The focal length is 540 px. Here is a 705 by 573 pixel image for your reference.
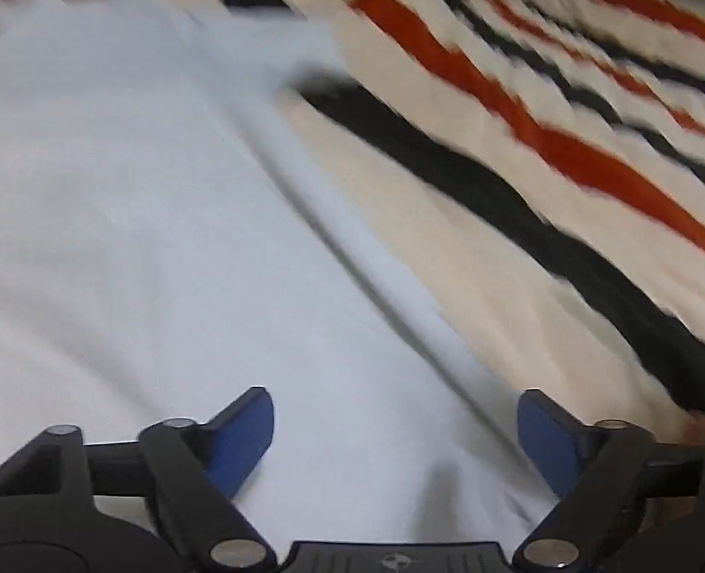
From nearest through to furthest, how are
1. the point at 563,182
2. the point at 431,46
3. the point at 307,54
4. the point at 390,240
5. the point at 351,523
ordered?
the point at 351,523
the point at 390,240
the point at 563,182
the point at 307,54
the point at 431,46

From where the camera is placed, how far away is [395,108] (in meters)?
0.49

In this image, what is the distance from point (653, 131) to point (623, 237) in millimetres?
331

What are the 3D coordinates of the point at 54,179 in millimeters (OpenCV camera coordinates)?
(-183, -63, 285)

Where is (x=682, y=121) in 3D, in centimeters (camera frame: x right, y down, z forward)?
(51.3, -25.7, 69.3)

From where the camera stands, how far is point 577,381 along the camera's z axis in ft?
0.86

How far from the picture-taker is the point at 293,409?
0.726 ft

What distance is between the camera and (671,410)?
0.848 ft

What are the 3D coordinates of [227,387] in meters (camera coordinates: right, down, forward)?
(-0.053, 0.043, 0.220)

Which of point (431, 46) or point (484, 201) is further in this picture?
point (431, 46)

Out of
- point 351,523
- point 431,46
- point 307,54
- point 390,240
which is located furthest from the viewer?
point 431,46

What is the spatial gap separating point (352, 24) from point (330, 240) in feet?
1.45

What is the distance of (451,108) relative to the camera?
1.699ft

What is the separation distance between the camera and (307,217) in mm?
324

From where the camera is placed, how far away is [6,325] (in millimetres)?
199

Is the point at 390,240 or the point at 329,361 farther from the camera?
the point at 390,240

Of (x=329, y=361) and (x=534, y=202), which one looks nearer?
(x=329, y=361)

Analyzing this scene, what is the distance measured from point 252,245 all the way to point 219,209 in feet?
0.12

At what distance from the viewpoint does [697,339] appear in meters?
0.32

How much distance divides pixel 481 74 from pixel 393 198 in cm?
34.3

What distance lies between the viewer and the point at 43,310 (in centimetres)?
21.3

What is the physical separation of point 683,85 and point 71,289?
103.6 cm

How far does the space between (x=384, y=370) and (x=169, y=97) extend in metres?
0.29
